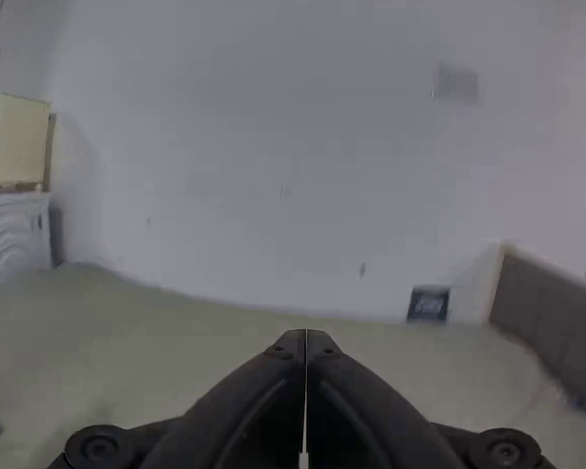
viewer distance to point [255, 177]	1147 mm
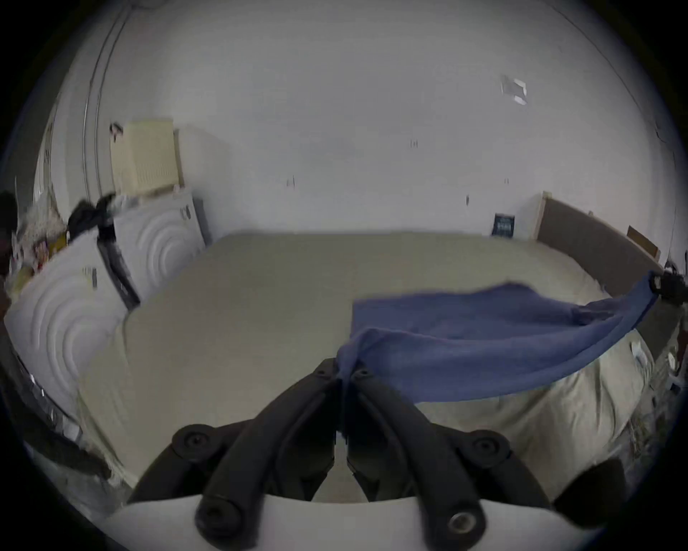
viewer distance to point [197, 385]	293 mm
